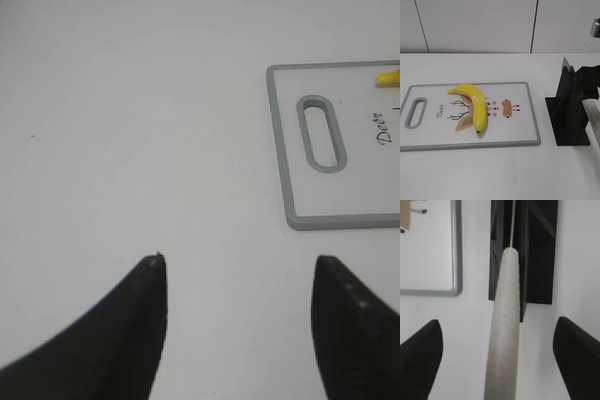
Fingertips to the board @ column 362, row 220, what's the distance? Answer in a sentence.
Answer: Distance from the claw tips to the board @ column 362, row 220 is estimated at 11.4 inches.
